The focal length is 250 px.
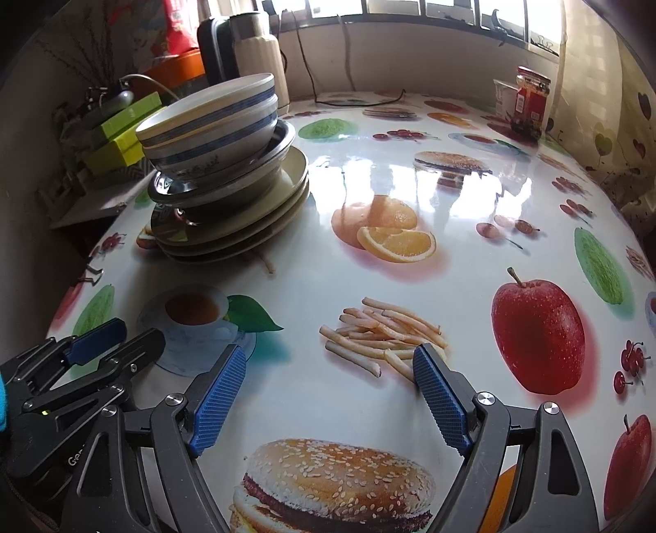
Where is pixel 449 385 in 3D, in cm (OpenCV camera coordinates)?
(4.6, 4.0, 8.0)

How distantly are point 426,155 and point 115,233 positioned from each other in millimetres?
407

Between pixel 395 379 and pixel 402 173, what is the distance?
19.1 centimetres

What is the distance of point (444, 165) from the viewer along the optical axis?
230mm

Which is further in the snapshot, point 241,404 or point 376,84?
point 376,84

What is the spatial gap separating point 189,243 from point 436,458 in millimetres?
191

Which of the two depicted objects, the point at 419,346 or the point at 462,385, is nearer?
the point at 462,385

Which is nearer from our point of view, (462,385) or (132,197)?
(462,385)

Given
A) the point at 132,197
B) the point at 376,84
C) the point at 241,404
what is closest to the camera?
the point at 241,404

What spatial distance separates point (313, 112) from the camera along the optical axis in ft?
1.271

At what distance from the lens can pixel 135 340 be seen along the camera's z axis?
113 millimetres

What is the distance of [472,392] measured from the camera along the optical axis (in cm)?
7.4

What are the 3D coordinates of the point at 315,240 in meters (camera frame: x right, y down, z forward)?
(-0.009, -0.027, 0.179)

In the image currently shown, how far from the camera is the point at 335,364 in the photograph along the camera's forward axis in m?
0.124

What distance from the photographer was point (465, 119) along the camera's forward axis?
0.338 meters

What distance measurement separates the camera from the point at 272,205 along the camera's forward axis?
0.162 m

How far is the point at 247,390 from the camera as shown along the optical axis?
119 millimetres

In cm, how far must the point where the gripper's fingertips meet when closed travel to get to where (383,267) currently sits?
6.1

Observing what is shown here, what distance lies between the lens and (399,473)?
85 millimetres

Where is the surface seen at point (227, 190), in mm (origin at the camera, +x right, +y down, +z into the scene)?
(-63, -55, 142)

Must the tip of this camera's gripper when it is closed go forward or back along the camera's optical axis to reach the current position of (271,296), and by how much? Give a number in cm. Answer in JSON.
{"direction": "forward", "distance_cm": 2.5}

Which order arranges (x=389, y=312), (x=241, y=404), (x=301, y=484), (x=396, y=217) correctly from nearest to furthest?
(x=301, y=484) → (x=241, y=404) → (x=389, y=312) → (x=396, y=217)

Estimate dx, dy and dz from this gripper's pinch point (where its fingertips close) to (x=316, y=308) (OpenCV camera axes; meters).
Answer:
(-0.007, -0.019, 0.016)

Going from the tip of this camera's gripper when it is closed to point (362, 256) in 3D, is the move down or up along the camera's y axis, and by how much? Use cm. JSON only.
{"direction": "up", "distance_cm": 5.1}

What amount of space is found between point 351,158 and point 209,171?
0.163 metres

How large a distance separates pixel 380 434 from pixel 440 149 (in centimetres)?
29.8

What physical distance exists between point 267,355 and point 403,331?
0.246 ft
